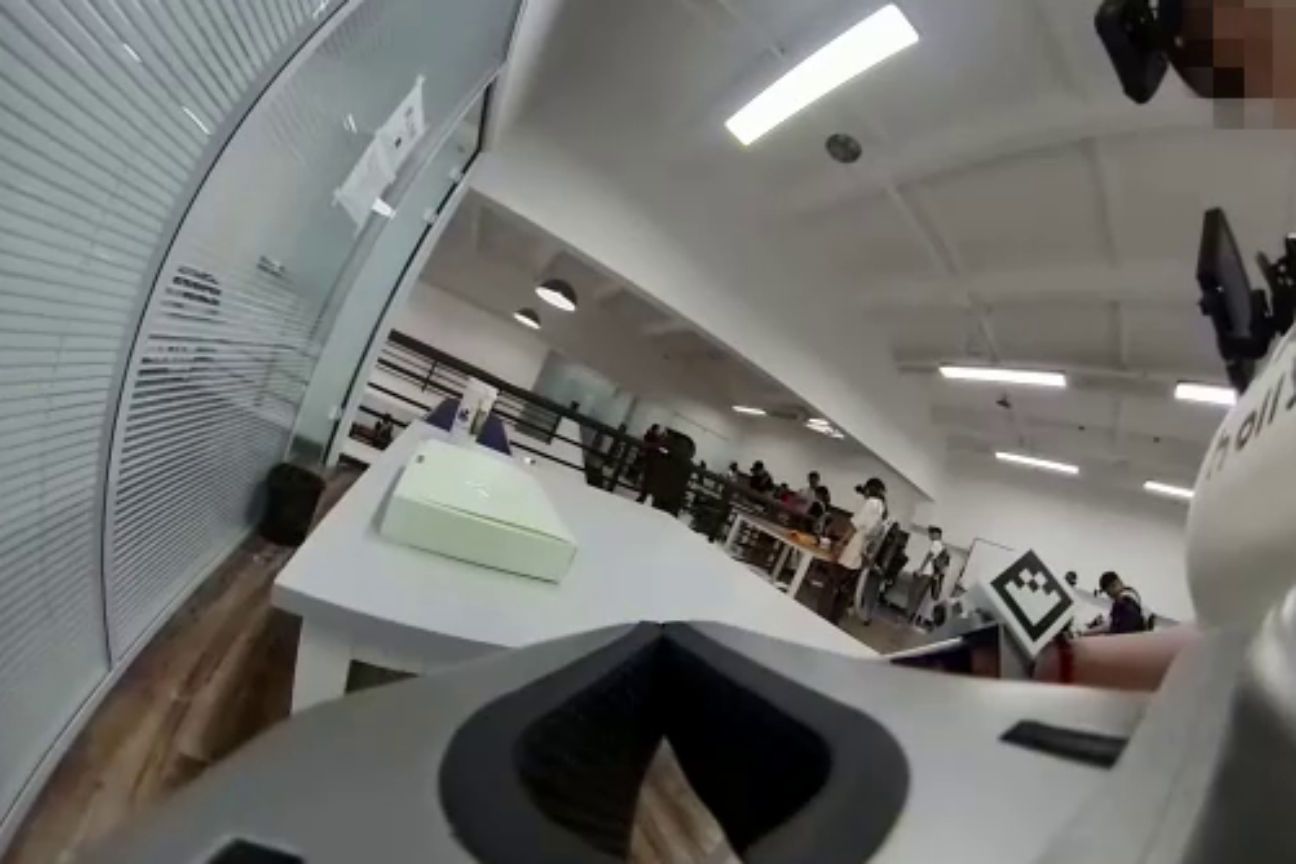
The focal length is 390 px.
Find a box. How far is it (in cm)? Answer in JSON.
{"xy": [477, 516], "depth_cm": 46.7}
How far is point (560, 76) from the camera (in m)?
2.190
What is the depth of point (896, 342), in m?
3.958
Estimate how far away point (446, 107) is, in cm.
119.1
